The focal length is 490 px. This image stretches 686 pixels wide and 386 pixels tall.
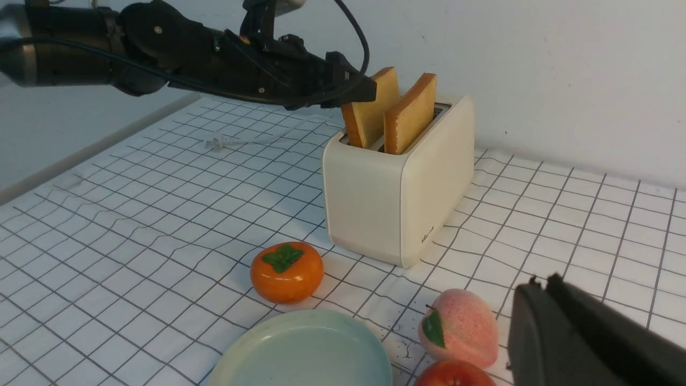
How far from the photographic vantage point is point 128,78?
1.259 ft

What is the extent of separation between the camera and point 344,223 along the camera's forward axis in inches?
23.66

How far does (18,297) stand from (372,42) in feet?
2.244

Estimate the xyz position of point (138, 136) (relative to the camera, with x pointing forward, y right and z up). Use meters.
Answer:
(1.061, -0.467, 0.142)

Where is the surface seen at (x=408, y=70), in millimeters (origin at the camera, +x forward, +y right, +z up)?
(869, 99, 235)

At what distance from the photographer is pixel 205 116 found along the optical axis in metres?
1.110

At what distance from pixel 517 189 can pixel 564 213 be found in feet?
0.266

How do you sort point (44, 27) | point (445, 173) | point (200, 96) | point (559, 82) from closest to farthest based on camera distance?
1. point (44, 27)
2. point (445, 173)
3. point (559, 82)
4. point (200, 96)

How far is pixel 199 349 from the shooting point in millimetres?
557

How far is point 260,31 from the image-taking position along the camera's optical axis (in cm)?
45.6

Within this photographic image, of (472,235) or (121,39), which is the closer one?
(121,39)

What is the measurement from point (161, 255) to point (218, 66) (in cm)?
38.1

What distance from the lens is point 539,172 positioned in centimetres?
76.4

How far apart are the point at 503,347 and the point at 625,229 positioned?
256 mm

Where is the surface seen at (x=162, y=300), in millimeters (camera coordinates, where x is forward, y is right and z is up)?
(630, -247, -127)

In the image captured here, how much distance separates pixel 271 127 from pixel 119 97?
0.481 m

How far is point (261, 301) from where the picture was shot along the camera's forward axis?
23.92 inches

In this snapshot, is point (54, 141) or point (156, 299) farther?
point (54, 141)

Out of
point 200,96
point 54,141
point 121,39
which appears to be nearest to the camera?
point 121,39

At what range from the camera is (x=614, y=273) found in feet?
1.881

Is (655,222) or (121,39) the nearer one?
(121,39)

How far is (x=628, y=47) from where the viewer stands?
2.136 feet

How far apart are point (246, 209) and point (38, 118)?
0.707 meters
